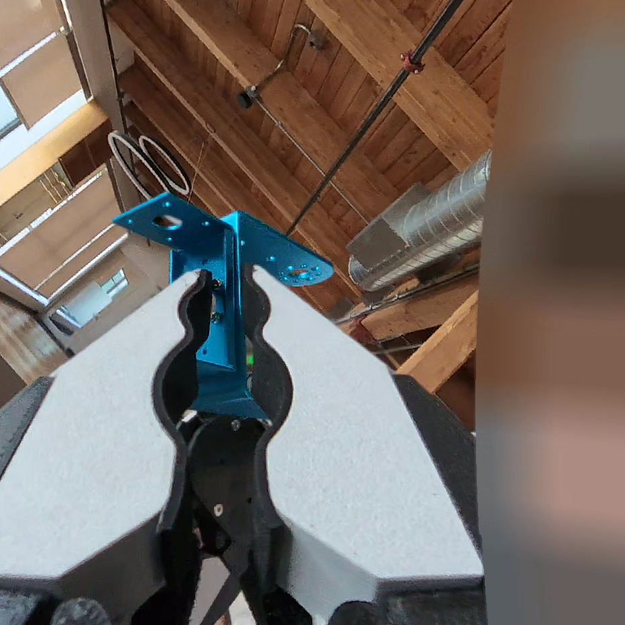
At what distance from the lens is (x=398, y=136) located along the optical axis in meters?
3.830

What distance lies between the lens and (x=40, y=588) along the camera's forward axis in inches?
2.30

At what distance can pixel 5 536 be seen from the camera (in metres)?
0.063

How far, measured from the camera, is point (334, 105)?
407.5 centimetres
